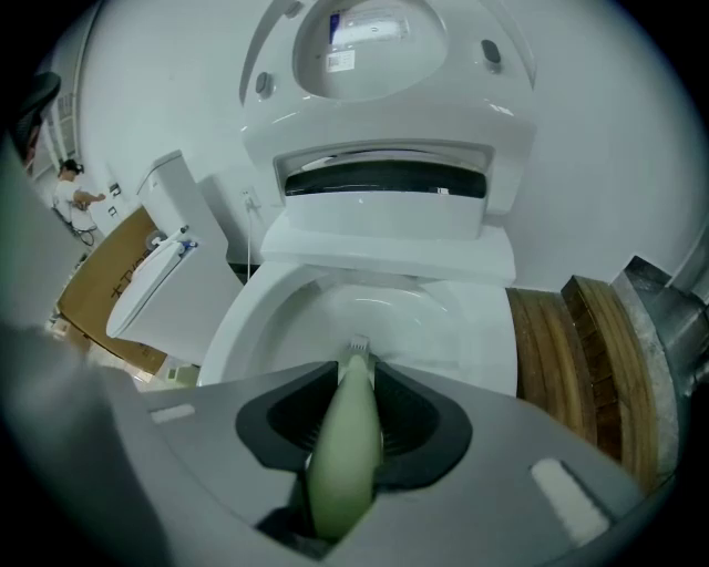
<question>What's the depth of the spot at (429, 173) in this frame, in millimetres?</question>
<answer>The estimated depth of the spot at (429, 173) from the camera is 174 mm.</answer>
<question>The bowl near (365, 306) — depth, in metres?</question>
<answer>The bowl near (365, 306) appears at a camera distance of 0.341 m.</answer>
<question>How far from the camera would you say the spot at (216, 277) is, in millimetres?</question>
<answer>The spot at (216, 277) is at a depth of 531 mm.</answer>
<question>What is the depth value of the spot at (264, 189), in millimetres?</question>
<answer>The spot at (264, 189) has a depth from the camera of 241 mm.</answer>
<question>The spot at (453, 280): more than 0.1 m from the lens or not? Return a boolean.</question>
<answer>True</answer>
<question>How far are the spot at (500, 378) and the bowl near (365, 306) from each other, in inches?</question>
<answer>As the crow flies, the spot at (500, 378) to the bowl near (365, 306) is 10.2 in.</answer>
